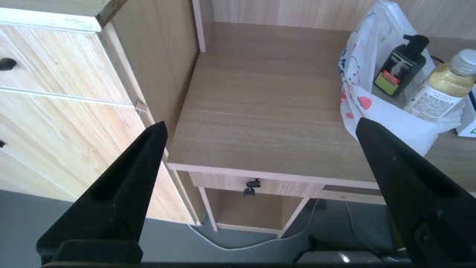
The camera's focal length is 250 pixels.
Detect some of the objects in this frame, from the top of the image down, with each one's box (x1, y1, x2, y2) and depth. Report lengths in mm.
wooden drawer cabinet: [0, 0, 205, 225]; 351 mm
white plastic bag: [339, 1, 463, 156]; 563 mm
beige bottle: [404, 49, 476, 119]; 393 mm
wooden drawer cabinet: [190, 173, 324, 198]; 538 mm

